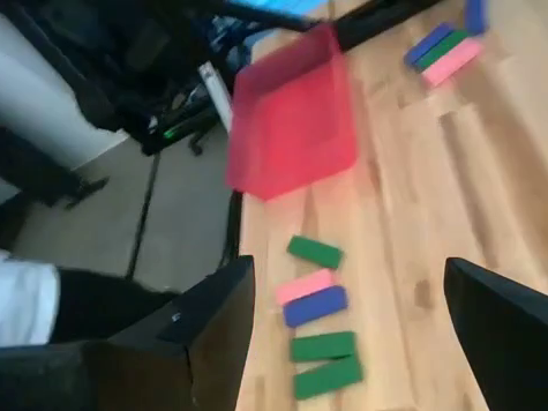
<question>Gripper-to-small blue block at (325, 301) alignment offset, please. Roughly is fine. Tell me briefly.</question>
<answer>Approximately 1 centimeter to the left and 19 centimeters down.</answer>
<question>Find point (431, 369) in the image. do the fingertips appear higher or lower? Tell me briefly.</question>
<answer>In the image, the fingertips appear higher than point (431, 369).</answer>
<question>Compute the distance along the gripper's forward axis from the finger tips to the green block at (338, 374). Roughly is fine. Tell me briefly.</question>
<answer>Looks like 20 centimeters.</answer>
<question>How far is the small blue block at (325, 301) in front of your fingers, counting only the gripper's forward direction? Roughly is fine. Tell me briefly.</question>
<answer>About 26 centimeters.</answer>
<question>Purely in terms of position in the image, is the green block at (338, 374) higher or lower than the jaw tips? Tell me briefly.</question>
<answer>The green block at (338, 374) is lower in the image.</answer>
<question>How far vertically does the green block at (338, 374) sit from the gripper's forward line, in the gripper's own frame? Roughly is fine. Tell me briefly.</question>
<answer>23 centimeters down in the tool frame.</answer>
